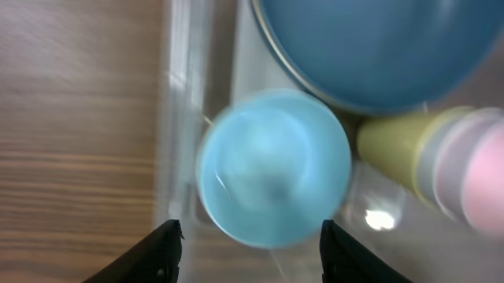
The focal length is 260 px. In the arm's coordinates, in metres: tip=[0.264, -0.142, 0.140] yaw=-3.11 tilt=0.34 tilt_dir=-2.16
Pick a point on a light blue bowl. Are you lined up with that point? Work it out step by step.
Light blue bowl: pixel (273, 169)
Going straight down, the gripper lands at: (219, 152)
Offset right in the image ~ 0.050 m
Offset up in the image ~ -0.018 m
Image right, in the arm's axes = (cos(yaw), sin(yaw)) = (cos(-3.11), sin(-3.11)) = (-1.000, -0.032)
Image up, in the arm's axes = (-sin(yaw), cos(yaw)) = (0.032, -1.000)
Move = offset right * image right + offset up * image up = 0.050 * (-1.000, -0.032) + (-0.018) * (0.032, -1.000) = (-0.051, 0.016) m
New position = tip + move = (0.264, -0.142) + (-0.051, 0.016) = (0.213, -0.126) m
Distance to move = sqrt((-0.051)**2 + 0.016**2) = 0.053 m
Lined up (within 0.02 m)? 0.053 >= 0.02, so no
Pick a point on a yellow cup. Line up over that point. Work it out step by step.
Yellow cup: pixel (392, 137)
Going straight down, the gripper lands at: (219, 152)
Offset right in the image ~ 0.141 m
Offset up in the image ~ 0.019 m
Image right, in the arm's axes = (cos(yaw), sin(yaw)) = (cos(-3.11), sin(-3.11)) = (-1.000, -0.032)
Image up, in the arm's axes = (-sin(yaw), cos(yaw)) = (0.032, -1.000)
Move = offset right * image right + offset up * image up = 0.141 * (-1.000, -0.032) + 0.019 * (0.032, -1.000) = (-0.140, -0.024) m
New position = tip + move = (0.264, -0.142) + (-0.140, -0.024) = (0.124, -0.166) m
Distance to move = sqrt((-0.140)**2 + (-0.024)**2) = 0.142 m
Lined up to begin with (within 0.02 m)? 0.142 >= 0.02, so no
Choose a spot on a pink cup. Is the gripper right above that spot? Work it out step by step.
Pink cup: pixel (483, 184)
Going straight down, the gripper lands at: (219, 152)
Offset right in the image ~ 0.145 m
Offset up in the image ~ 0.001 m
Image right, in the arm's axes = (cos(yaw), sin(yaw)) = (cos(-3.11), sin(-3.11)) = (-1.000, -0.032)
Image up, in the arm's axes = (-sin(yaw), cos(yaw)) = (0.032, -1.000)
Move = offset right * image right + offset up * image up = 0.145 * (-1.000, -0.032) + 0.001 * (0.032, -1.000) = (-0.145, -0.006) m
New position = tip + move = (0.264, -0.142) + (-0.145, -0.006) = (0.119, -0.148) m
Distance to move = sqrt((-0.145)**2 + (-0.006)**2) = 0.145 m
Lined up (within 0.02 m)? 0.145 >= 0.02, so no
